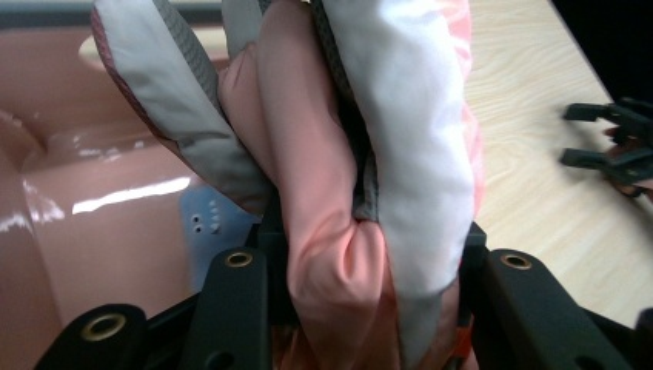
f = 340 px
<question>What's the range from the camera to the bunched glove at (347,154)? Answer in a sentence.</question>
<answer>Looking through the camera, the bunched glove at (347,154) is about 7.5 cm away.</answer>
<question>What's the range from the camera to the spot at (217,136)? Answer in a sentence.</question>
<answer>Looking through the camera, the spot at (217,136) is about 8.8 cm away.</answer>
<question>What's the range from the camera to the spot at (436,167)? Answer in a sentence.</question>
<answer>Looking through the camera, the spot at (436,167) is about 6.5 cm away.</answer>
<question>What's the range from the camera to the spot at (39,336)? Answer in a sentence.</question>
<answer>Looking through the camera, the spot at (39,336) is about 15.8 cm away.</answer>
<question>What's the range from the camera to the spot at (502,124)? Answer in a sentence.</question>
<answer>Looking through the camera, the spot at (502,124) is about 39.5 cm away.</answer>
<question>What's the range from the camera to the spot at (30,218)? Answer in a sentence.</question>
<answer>Looking through the camera, the spot at (30,218) is about 17.6 cm away.</answer>
